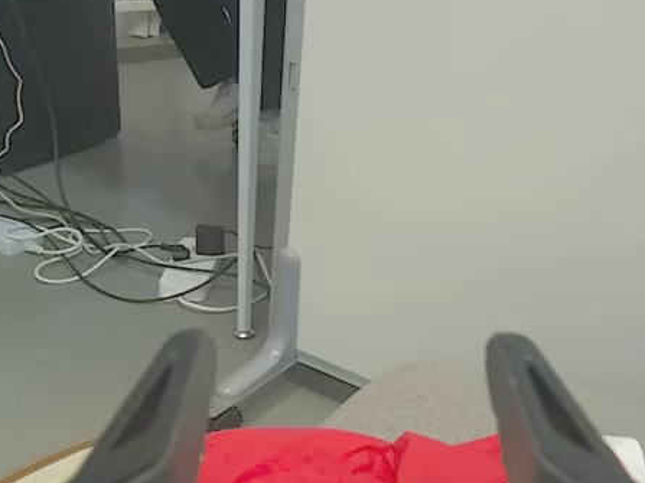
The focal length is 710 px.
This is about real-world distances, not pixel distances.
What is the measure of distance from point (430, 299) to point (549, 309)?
0.545 ft

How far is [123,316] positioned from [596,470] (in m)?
1.363

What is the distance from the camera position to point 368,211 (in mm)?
970

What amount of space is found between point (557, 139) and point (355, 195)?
0.948 ft

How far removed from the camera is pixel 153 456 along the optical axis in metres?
0.078

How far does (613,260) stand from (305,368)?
55.6cm

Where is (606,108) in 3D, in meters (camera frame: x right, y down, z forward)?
(0.302, -0.141, 0.751)

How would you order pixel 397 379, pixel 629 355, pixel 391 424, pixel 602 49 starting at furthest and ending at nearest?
pixel 629 355 → pixel 602 49 → pixel 397 379 → pixel 391 424

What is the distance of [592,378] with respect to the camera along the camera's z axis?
84.4 centimetres

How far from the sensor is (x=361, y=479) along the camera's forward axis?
0.406m

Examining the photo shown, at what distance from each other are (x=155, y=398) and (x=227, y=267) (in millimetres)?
1451

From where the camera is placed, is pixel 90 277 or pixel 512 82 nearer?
pixel 512 82

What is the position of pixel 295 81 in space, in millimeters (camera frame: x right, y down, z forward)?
(-35, -209, 961)

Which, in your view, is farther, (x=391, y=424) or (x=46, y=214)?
(x=46, y=214)

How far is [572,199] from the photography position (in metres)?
0.800

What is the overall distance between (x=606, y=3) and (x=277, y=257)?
1.874 feet

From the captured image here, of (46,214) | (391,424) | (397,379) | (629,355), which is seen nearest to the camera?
(391,424)

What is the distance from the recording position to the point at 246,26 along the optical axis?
1.136 meters

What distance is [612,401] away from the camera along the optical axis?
0.540 m

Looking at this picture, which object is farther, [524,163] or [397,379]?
[524,163]

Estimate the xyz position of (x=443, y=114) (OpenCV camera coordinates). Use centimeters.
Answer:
(14.6, -15.1, 86.0)

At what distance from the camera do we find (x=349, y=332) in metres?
1.065

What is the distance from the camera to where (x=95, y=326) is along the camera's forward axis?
4.366ft
